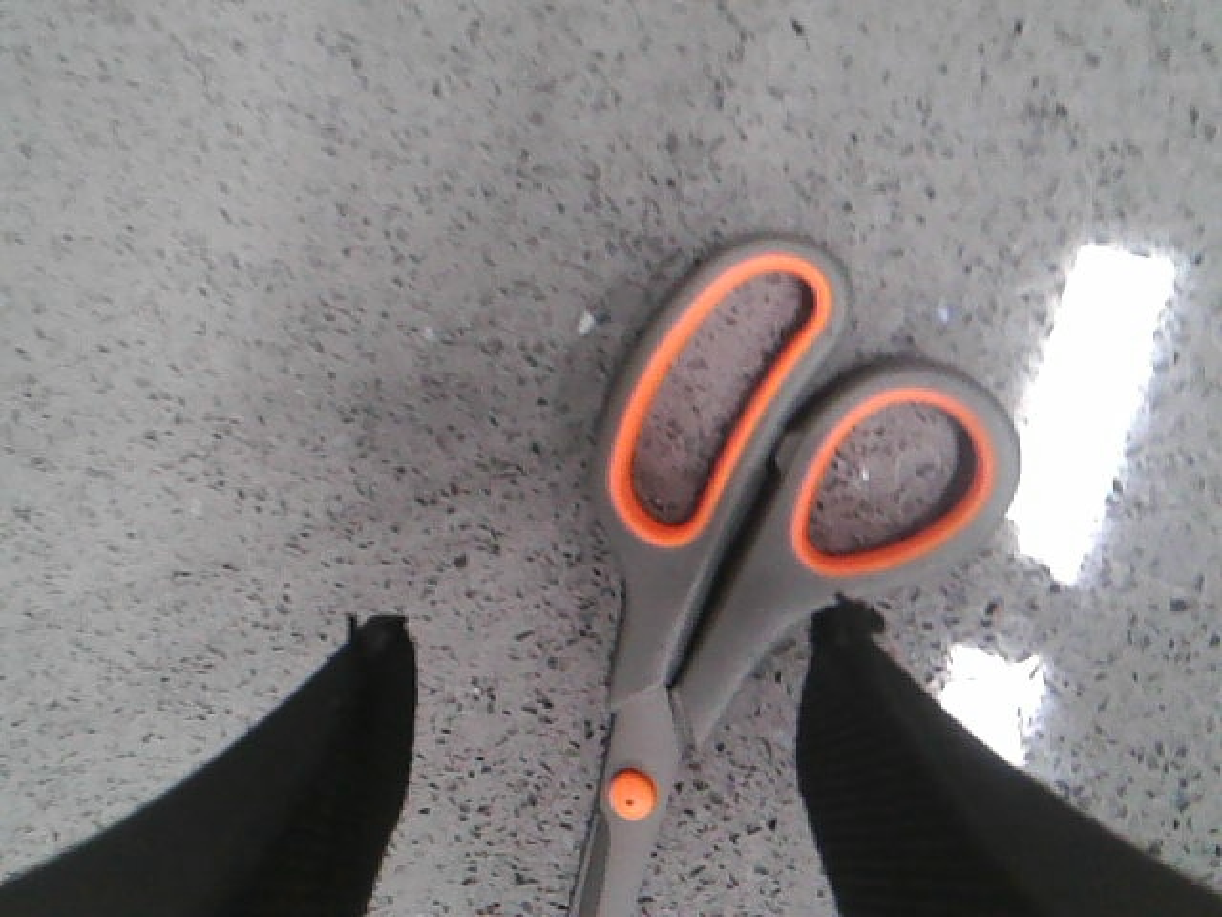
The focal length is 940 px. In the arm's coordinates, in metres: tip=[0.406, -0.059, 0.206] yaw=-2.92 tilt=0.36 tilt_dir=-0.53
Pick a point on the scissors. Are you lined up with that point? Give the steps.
Scissors: pixel (718, 581)
Where the gripper would land: (706, 538)
Gap right in the image: about 0.003 m
Gap up in the image: about -0.010 m
Image right, in the arm's axes = (cos(yaw), sin(yaw)) = (cos(-2.92), sin(-2.92)) = (-0.976, -0.220)
Image up, in the arm's axes = (-sin(yaw), cos(yaw)) = (0.220, -0.976)
Move = gap right * image right + gap up * image up = 0.003 * (-0.976, -0.220) + (-0.010) * (0.220, -0.976) = (-0.005, 0.009) m
Target = tip + move = (0.406, -0.059) + (-0.005, 0.009) = (0.401, -0.050) m
Length of the move = sqrt((-0.005)^2 + 0.009^2) = 0.010 m
Lined up (within 0.02 m)? 0.010 < 0.02, so yes
